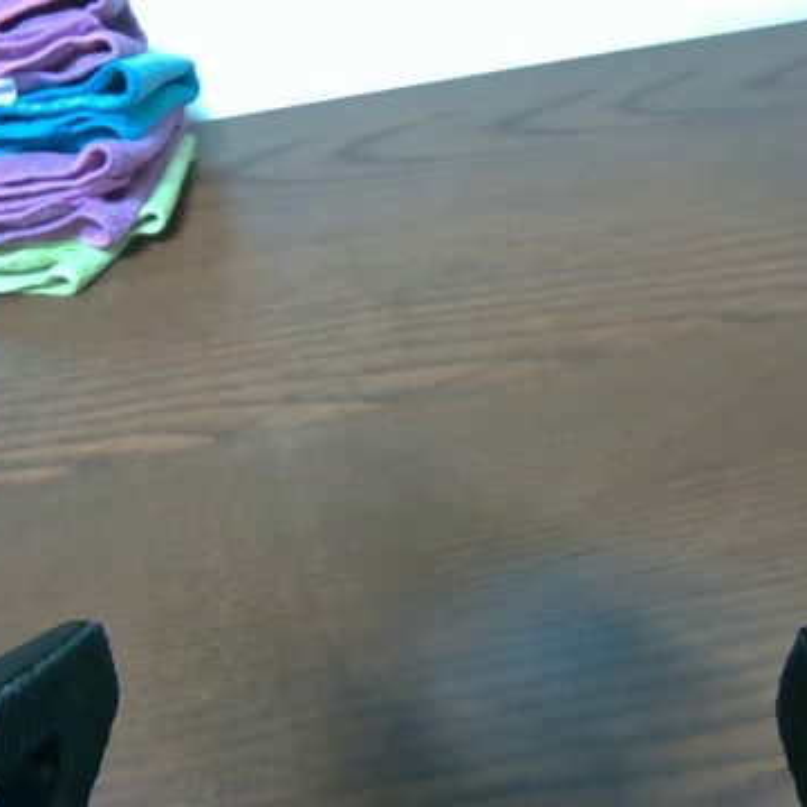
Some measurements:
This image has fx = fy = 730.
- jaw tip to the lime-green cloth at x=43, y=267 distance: 39 cm.
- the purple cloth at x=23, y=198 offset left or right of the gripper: Left 23 cm.
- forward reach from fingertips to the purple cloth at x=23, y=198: 33 cm.
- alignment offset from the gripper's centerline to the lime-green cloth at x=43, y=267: Left 22 cm, down 4 cm.
